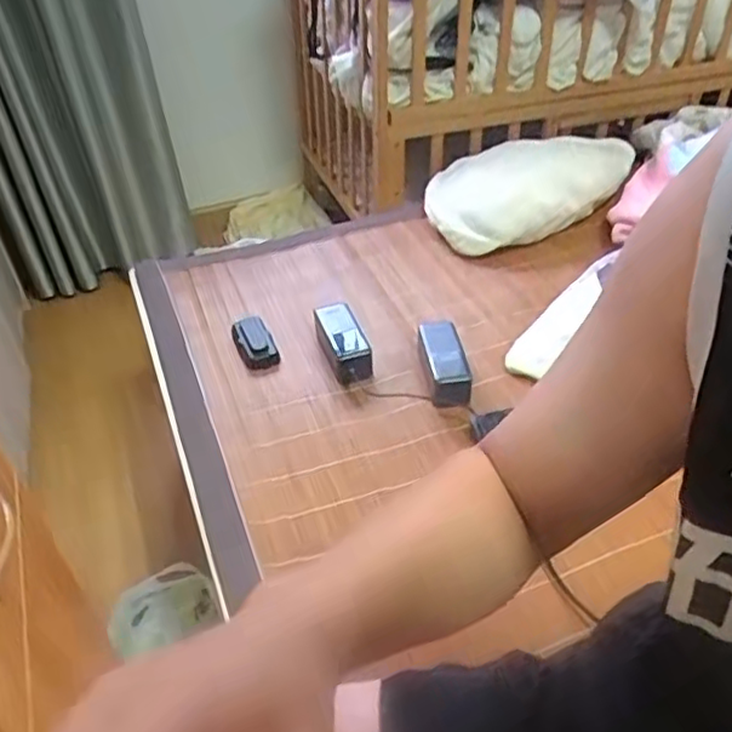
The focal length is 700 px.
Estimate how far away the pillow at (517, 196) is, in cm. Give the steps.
Edge pixels: (430, 224), (633, 150)
Physical size ~ 40.0 cm
Apparent size = sqrt((633 - 430)**2 + (224 - 150)**2) = 216 px
Depth = focal length * physical size / apparent size = 700 * 40.0 / 216 = 129.6 cm
